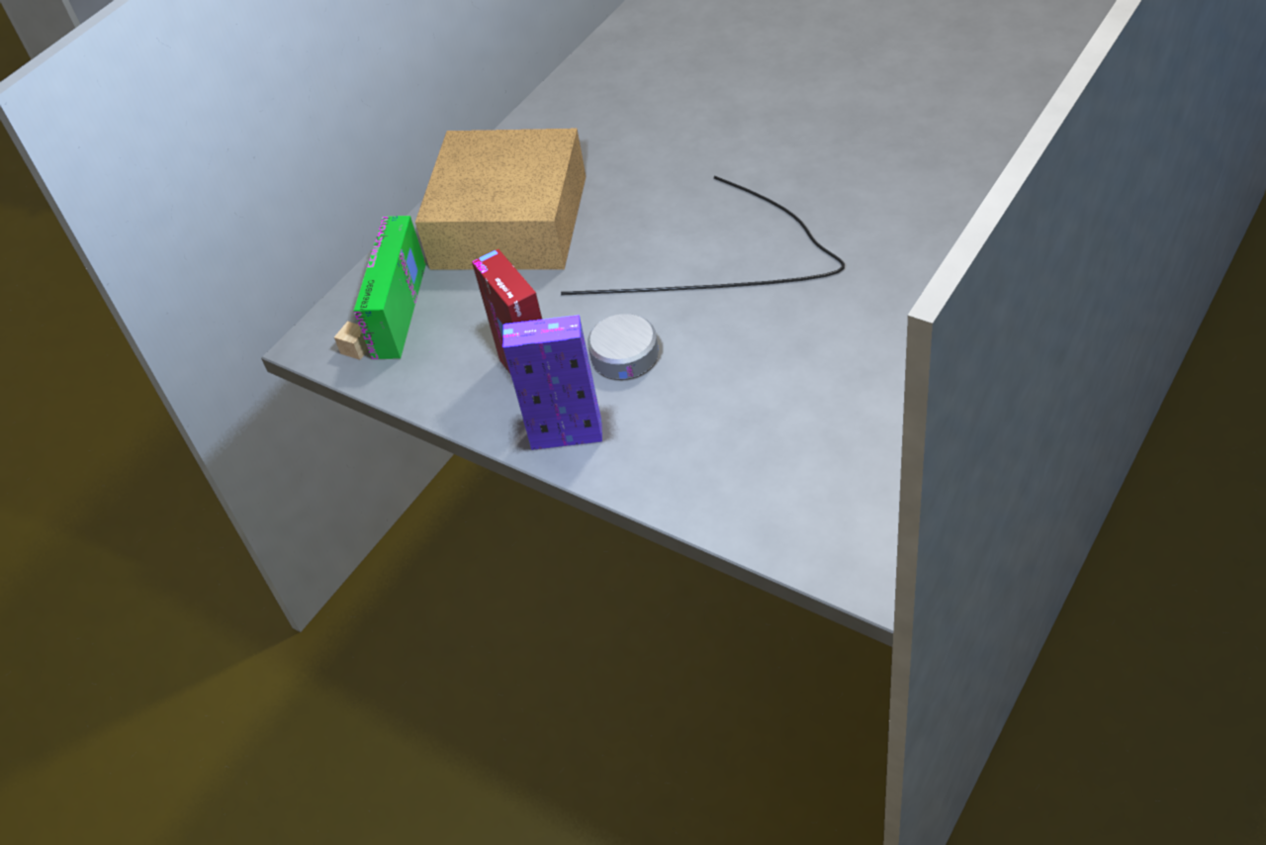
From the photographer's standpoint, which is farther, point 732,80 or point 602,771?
point 602,771

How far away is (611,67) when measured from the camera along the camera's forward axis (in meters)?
2.083

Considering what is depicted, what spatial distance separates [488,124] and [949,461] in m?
1.489

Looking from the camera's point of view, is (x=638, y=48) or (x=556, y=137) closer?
(x=556, y=137)

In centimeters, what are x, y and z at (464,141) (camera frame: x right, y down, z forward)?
(-23.2, -38.6, 186.0)

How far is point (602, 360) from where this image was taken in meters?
1.630

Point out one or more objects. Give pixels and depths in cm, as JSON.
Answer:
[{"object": "can", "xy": [623, 346], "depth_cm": 163.6}, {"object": "box", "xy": [390, 288], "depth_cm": 168.1}]

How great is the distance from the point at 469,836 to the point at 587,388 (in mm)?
1015

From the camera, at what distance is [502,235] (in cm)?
176.0

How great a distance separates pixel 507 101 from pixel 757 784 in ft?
4.249

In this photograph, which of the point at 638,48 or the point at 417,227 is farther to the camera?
the point at 638,48

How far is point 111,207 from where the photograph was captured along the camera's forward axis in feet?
5.950

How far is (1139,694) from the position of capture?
2226 millimetres

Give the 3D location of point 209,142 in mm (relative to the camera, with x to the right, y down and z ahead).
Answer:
(-603, -398, 1921)

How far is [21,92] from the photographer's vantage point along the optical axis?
1.641 meters

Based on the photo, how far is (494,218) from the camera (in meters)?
1.745

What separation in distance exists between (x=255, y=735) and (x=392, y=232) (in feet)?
3.528

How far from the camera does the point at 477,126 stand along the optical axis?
244.4cm
